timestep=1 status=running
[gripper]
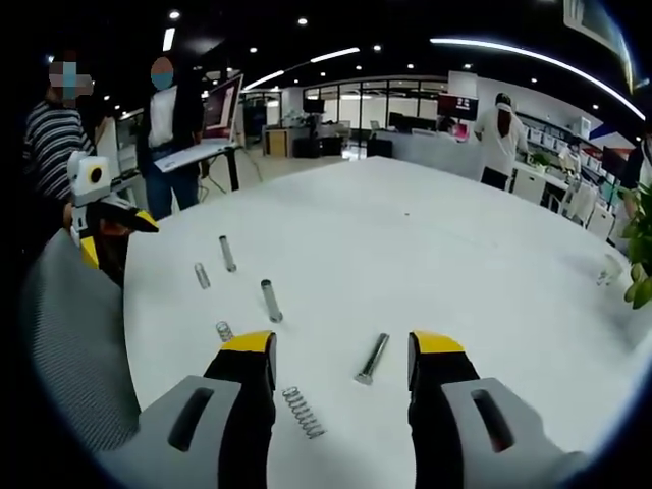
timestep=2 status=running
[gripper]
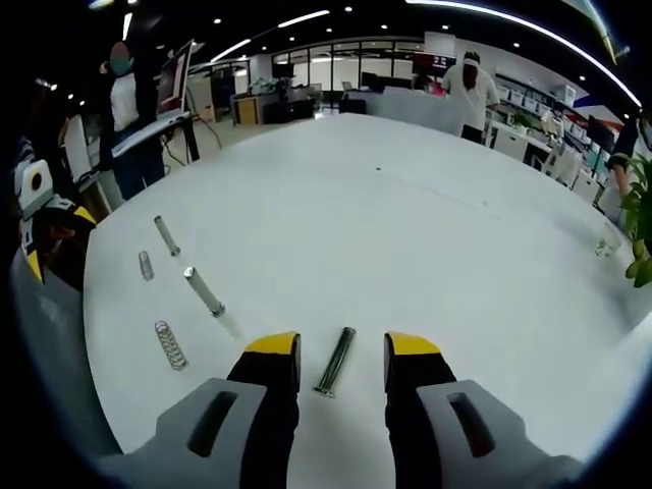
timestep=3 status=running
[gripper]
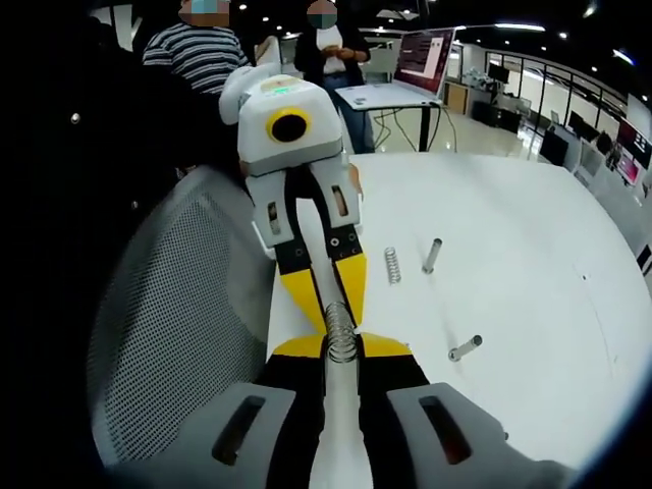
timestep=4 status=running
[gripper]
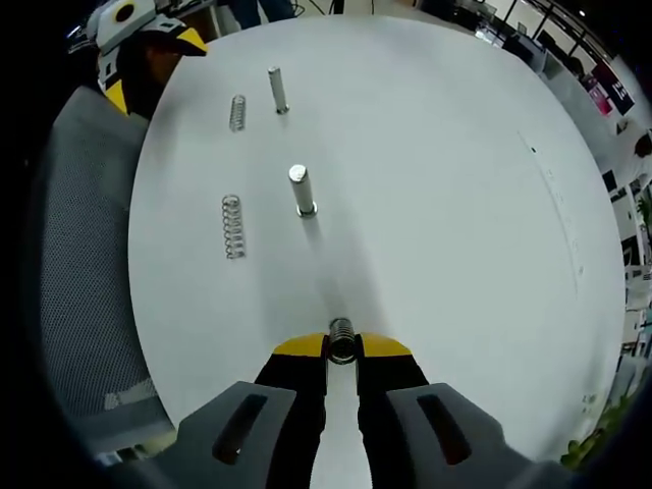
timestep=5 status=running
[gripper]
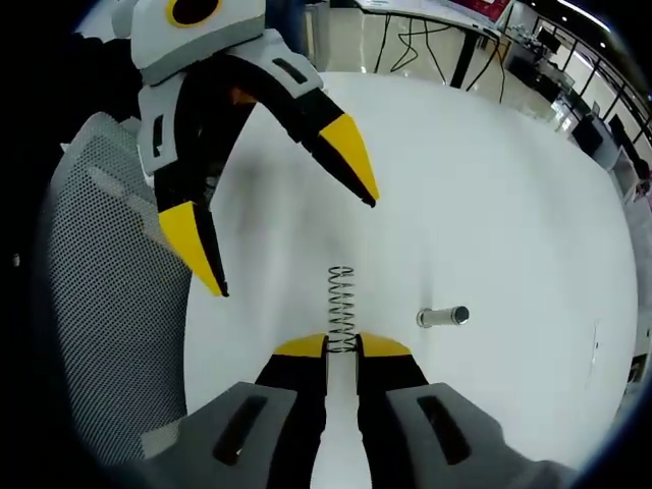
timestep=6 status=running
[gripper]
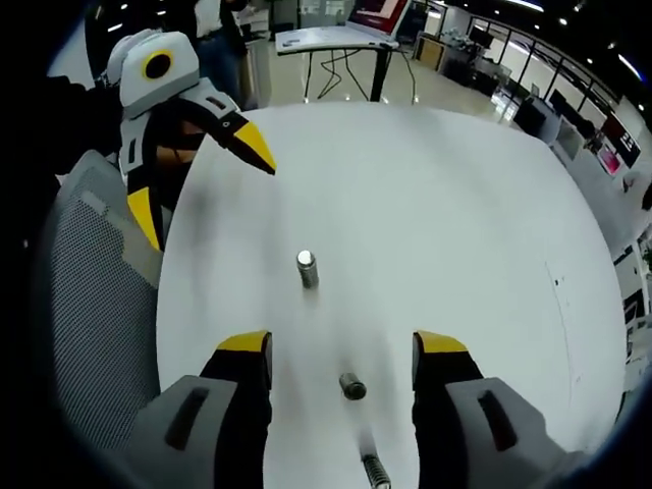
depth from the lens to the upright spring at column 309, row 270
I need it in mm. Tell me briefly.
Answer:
Depth: 170 millimeters.
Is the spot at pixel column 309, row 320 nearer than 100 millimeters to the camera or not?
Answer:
no
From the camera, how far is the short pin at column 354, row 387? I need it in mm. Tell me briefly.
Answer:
117 millimeters from the camera.
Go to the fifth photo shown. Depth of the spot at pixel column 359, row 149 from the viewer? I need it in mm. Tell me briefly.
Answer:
105 millimeters from the camera.
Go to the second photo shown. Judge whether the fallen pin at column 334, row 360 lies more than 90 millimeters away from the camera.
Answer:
yes
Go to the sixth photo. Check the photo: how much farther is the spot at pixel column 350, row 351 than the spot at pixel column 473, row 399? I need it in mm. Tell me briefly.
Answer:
Around 138 millimeters deeper.
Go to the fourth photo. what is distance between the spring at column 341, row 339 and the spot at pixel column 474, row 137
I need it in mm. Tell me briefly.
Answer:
Around 272 millimeters, point to point.
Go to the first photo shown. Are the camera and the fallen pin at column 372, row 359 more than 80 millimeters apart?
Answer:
yes
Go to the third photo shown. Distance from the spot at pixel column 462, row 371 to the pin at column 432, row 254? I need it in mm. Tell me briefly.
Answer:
Around 153 millimeters.
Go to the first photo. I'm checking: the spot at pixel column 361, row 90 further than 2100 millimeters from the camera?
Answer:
yes
